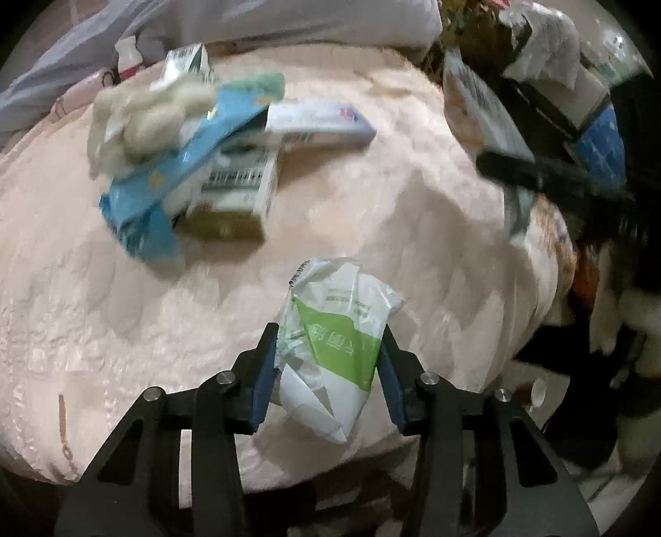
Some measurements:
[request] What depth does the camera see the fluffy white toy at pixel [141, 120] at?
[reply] 3.2 inches.
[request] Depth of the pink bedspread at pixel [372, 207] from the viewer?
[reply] 7.4 inches.
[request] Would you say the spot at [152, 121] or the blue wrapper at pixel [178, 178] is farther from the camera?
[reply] The blue wrapper at pixel [178, 178].
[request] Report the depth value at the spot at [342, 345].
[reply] 3.9 inches.
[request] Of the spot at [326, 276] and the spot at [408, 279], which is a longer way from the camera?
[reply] The spot at [408, 279].
